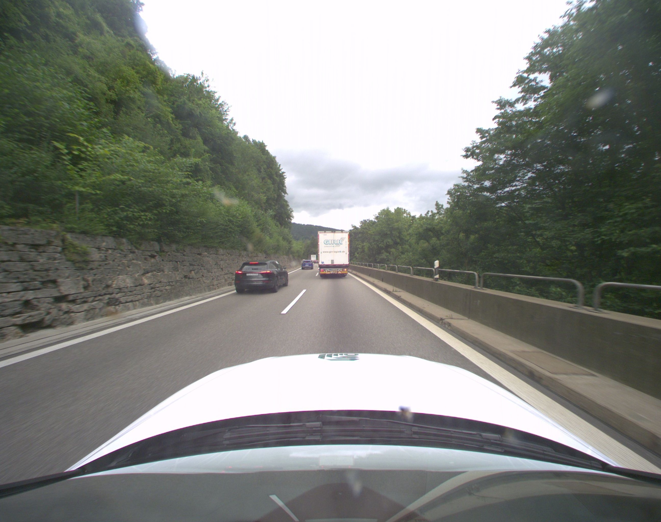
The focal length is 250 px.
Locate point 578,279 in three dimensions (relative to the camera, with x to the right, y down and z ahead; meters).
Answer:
(8.99, 0.73, 9.13)

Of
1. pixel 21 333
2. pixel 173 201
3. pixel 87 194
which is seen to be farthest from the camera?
pixel 173 201

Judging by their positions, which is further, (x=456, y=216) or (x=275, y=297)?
(x=456, y=216)

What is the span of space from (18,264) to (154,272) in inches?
147

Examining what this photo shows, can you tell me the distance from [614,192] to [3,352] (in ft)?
50.3

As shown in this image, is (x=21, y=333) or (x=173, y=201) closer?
(x=21, y=333)

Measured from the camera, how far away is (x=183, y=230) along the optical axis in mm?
10693

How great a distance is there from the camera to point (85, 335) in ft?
17.3

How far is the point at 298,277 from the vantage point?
2271 cm

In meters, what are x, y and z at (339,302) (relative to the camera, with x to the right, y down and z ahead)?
(0.16, 1.55, 9.06)

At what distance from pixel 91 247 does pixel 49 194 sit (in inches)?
65.3

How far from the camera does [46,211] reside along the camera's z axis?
6140 millimetres

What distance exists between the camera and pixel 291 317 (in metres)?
6.86

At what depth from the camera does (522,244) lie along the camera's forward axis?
12367 millimetres

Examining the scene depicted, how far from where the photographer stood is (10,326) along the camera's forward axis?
4686 mm

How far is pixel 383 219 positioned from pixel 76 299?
120ft

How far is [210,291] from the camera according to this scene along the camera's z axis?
12.2 metres

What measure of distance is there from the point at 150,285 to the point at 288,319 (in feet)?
18.1

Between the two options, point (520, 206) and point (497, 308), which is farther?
point (520, 206)

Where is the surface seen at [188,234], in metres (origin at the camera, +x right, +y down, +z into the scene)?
(-6.89, -1.17, 11.59)

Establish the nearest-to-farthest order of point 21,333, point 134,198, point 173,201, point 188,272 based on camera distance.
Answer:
point 21,333, point 134,198, point 173,201, point 188,272

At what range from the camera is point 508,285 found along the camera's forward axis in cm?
1187

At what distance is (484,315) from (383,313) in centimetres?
255
